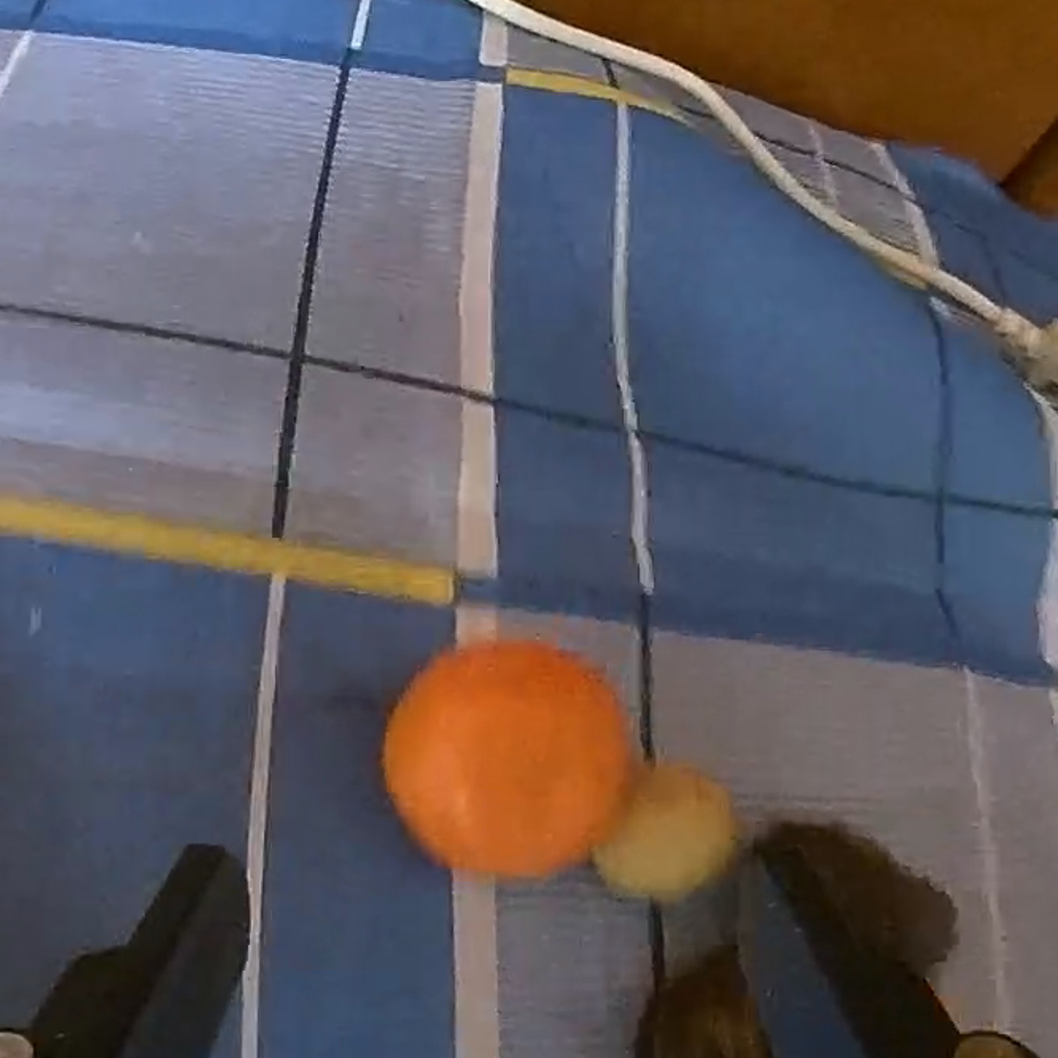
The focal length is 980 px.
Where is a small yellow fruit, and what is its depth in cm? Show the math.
Position in the image: (665, 828)
Endpoints: (639, 897), (707, 779)
Size in pixels = √((707 - 639)² + (897 - 779)²) = 136 px
True size ≈ 2.5 cm
Depth = focal length × true size / size in pixels = 980 × 2.5 / 136 = 18.0 cm
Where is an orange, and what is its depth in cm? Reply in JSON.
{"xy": [506, 756], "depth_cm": 15.0}
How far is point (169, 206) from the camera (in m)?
0.210
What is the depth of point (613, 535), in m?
0.214
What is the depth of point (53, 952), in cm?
14.2
